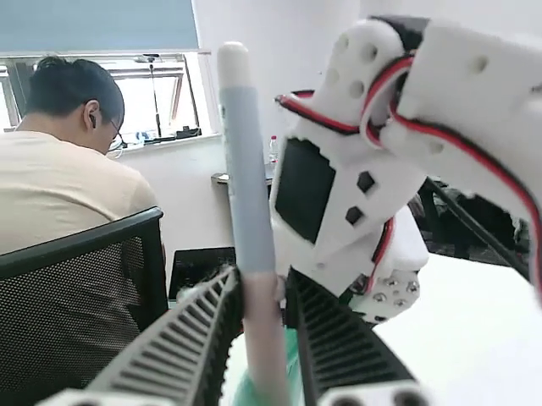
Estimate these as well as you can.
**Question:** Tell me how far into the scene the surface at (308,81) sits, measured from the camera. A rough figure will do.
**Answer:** Depth: 10 feet.

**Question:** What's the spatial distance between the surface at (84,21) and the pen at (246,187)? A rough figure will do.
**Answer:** About 8 feet, straight-line.

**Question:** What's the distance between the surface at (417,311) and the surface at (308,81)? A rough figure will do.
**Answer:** I'd say 9 feet.

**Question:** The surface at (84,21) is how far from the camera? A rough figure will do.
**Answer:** 7 feet from the camera.

